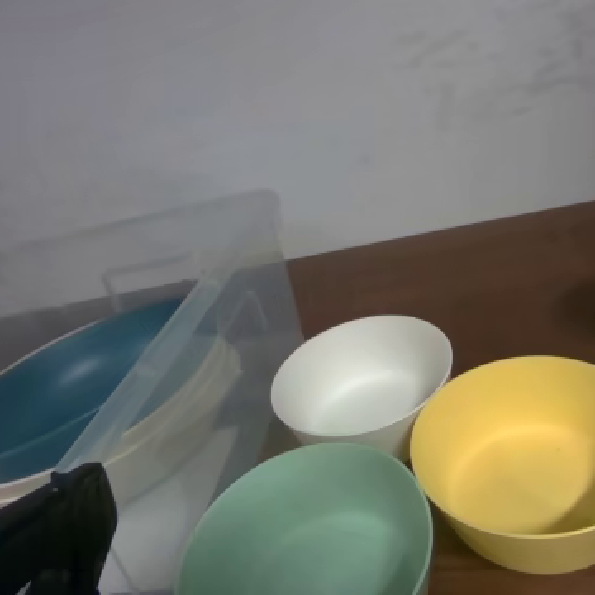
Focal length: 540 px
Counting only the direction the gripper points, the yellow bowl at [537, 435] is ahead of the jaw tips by 18 centimetres.
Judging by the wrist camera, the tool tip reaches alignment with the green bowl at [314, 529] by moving down.
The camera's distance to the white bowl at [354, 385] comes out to 40 centimetres.
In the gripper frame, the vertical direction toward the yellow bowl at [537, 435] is down.
